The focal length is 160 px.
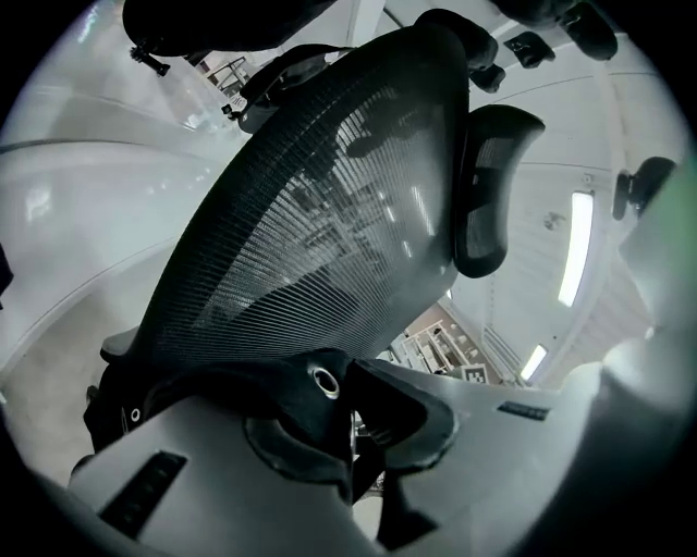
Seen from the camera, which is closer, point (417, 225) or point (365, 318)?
point (417, 225)

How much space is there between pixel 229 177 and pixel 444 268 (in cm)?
40.5

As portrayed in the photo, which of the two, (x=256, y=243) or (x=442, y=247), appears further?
(x=442, y=247)

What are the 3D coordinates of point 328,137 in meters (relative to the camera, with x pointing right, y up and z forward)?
(-0.013, 0.093, 0.087)

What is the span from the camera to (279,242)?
0.366 feet

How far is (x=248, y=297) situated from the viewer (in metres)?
0.119

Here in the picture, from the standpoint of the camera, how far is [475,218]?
9.76 inches

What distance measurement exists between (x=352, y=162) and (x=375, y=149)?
2.5 cm

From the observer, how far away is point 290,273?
132 mm

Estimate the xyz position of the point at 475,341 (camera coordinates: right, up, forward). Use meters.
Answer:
(3.672, -1.785, 3.894)

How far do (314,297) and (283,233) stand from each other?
75 millimetres

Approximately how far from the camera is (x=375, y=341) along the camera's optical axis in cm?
33.6

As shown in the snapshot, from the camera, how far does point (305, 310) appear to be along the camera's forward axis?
0.167 meters

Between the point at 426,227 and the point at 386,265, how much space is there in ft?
0.281

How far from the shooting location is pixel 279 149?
0.077m

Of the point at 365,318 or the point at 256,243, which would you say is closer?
the point at 256,243

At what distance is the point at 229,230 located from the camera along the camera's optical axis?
85 millimetres
